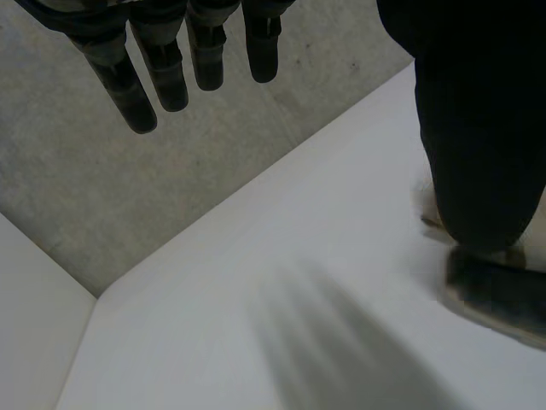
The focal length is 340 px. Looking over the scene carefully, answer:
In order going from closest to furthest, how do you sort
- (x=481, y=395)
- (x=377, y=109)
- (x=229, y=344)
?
(x=481, y=395) → (x=229, y=344) → (x=377, y=109)

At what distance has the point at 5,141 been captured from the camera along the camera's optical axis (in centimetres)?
61.2

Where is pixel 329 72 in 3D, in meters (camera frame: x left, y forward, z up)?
(-0.126, 0.751, 0.305)

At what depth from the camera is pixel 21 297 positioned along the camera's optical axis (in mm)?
536

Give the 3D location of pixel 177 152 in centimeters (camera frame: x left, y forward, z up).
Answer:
(20.2, 70.5, 11.7)

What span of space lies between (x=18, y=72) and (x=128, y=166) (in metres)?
0.24

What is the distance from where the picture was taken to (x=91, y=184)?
674mm

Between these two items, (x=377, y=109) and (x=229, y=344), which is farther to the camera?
(x=377, y=109)

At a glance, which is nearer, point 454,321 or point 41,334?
point 454,321

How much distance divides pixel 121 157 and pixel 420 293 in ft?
2.02

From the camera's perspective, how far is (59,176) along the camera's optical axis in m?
0.65

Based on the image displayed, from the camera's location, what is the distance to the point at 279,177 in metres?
0.66

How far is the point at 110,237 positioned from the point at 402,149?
60.1 cm

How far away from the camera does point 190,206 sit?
2.440 feet

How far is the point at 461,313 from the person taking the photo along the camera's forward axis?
0.23 m

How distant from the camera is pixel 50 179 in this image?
650mm

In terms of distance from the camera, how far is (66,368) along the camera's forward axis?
510mm

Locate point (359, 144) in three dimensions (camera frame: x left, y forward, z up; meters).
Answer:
(-0.145, 0.568, 0.107)

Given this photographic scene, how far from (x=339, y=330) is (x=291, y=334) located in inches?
1.94

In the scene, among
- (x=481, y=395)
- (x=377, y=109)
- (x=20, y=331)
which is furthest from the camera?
(x=377, y=109)

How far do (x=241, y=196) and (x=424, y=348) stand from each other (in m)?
0.53

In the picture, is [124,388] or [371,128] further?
[371,128]

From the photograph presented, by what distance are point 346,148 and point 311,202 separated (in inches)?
5.98
